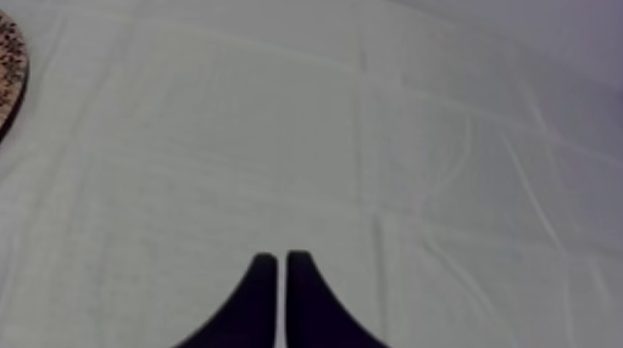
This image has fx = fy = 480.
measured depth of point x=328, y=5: 55.2 centimeters
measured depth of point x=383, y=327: 29.1 centimeters
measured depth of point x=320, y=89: 43.8 centimeters
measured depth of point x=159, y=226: 29.5 centimeters
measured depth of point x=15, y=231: 26.2 centimeters
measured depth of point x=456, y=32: 59.9 centimeters
